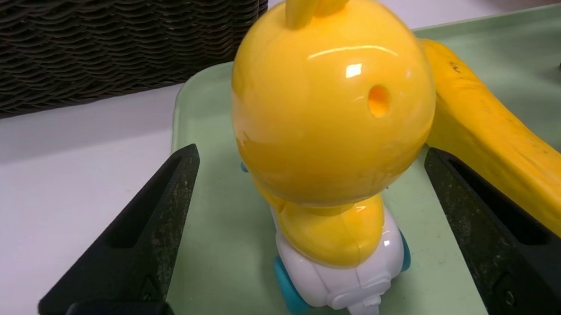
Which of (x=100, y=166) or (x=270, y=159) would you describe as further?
(x=100, y=166)

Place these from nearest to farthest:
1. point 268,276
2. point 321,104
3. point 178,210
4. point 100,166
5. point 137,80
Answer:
point 321,104 → point 178,210 → point 268,276 → point 100,166 → point 137,80

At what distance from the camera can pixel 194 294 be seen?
14.5 cm

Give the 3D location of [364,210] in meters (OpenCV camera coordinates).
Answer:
(0.030, 0.019, 0.106)

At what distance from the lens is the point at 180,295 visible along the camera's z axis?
14.5 cm

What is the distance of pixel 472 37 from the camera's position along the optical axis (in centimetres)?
23.4

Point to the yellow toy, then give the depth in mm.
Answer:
(332, 106), 62 mm

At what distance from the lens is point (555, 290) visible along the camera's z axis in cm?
6.0

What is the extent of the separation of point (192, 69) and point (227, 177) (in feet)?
0.318

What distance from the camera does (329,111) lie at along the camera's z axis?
62 millimetres

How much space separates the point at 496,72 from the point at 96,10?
0.835 feet

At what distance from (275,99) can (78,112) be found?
0.767ft

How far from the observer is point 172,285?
0.485ft

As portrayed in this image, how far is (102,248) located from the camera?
7.1cm

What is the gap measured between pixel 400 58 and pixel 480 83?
124 millimetres

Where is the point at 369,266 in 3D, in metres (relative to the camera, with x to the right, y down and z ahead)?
(0.033, 0.040, 0.109)

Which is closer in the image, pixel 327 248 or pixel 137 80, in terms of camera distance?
pixel 327 248

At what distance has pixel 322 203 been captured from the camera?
7.9cm
